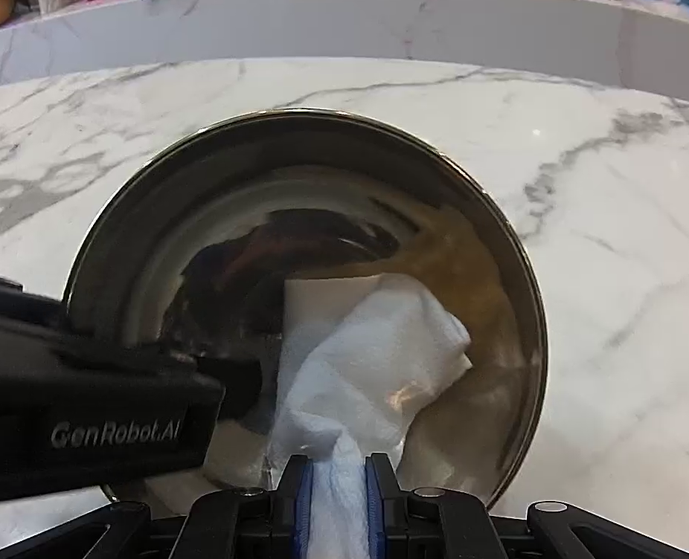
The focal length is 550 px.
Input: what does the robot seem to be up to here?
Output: wiping out a bowl
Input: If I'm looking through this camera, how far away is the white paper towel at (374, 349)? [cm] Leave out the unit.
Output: 14.0
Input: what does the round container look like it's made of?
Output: shiny metal, probably stainless steel
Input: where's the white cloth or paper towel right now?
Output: it's inside the round bowl, held between the gripper's jaws.
